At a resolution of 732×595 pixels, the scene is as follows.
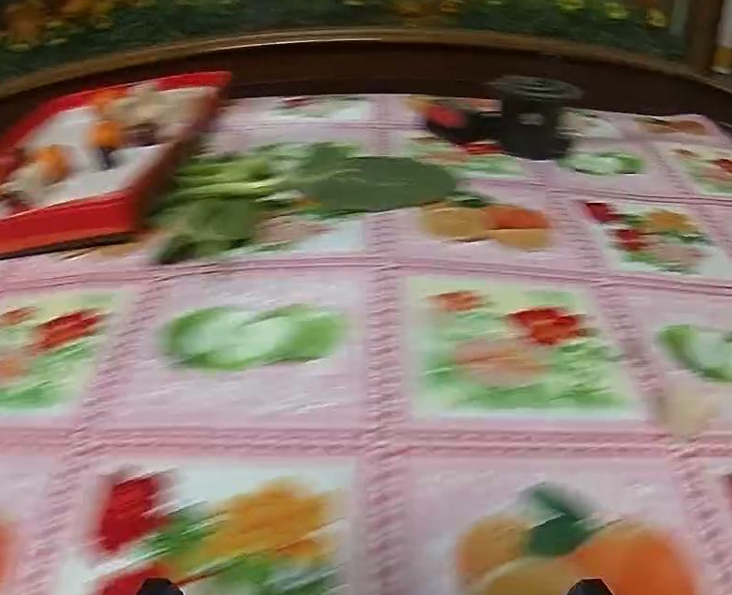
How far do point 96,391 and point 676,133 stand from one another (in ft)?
1.737

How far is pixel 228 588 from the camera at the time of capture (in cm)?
14.8

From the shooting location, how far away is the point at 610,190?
0.389 metres

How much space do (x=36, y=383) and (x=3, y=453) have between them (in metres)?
0.040

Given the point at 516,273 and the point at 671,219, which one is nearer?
the point at 516,273

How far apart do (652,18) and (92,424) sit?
131.5 cm

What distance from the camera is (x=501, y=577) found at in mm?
152

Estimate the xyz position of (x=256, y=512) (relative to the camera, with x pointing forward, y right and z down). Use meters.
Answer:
(0.171, -0.035, 0.067)

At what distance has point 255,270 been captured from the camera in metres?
0.287

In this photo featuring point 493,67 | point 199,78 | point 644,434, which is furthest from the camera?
point 493,67

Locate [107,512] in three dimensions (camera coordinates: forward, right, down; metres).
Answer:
(0.170, -0.088, 0.068)

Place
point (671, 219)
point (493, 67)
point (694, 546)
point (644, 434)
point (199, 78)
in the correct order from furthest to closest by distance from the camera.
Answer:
point (493, 67), point (199, 78), point (671, 219), point (644, 434), point (694, 546)

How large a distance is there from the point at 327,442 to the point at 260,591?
0.197ft

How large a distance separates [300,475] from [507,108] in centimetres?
33.7

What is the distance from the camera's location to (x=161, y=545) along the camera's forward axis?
0.160 meters

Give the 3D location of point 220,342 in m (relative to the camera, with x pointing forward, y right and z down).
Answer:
(0.240, -0.062, 0.018)

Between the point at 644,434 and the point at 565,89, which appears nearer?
the point at 644,434

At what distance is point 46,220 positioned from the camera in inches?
12.03

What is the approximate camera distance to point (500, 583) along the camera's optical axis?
15.0 cm

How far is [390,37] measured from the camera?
3.373 ft

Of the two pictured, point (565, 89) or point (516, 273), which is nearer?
point (516, 273)

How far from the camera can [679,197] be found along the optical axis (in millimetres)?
380
